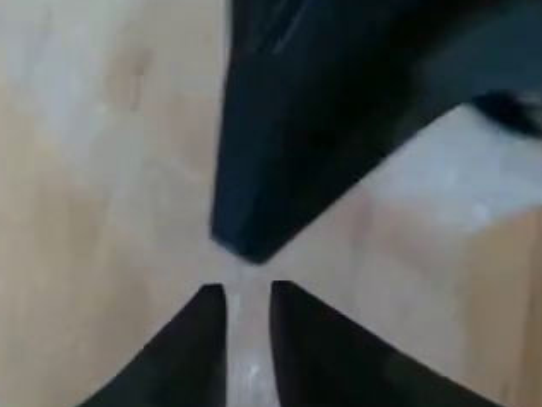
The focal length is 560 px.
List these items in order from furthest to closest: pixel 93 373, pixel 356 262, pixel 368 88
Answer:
pixel 356 262 → pixel 93 373 → pixel 368 88

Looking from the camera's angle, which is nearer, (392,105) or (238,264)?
(392,105)

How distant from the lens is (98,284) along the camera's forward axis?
0.23 meters

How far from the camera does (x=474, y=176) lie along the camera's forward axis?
31.1 cm

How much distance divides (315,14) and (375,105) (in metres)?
0.02

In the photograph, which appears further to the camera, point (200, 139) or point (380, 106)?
point (200, 139)

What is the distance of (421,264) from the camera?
0.29 metres

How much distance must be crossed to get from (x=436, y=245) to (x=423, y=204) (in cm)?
2.2

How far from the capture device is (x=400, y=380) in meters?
0.07

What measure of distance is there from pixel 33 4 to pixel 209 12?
0.09 metres

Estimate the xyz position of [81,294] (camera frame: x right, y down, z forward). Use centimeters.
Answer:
(-8.2, 3.9, 23.0)

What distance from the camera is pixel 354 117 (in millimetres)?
110

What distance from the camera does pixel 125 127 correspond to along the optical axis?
25.5 centimetres

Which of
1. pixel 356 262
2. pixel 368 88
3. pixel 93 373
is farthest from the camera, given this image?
pixel 356 262

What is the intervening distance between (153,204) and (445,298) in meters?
0.15

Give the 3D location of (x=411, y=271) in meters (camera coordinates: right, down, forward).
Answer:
(0.068, 0.033, 0.285)

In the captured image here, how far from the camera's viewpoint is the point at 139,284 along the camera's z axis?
0.784ft

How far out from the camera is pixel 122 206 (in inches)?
9.64

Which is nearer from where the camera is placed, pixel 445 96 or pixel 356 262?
pixel 445 96

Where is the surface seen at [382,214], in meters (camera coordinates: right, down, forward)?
(0.054, 0.006, 0.287)

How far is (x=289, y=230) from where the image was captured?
11.3cm

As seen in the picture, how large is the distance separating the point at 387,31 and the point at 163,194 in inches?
6.49

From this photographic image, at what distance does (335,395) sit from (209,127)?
21.1cm
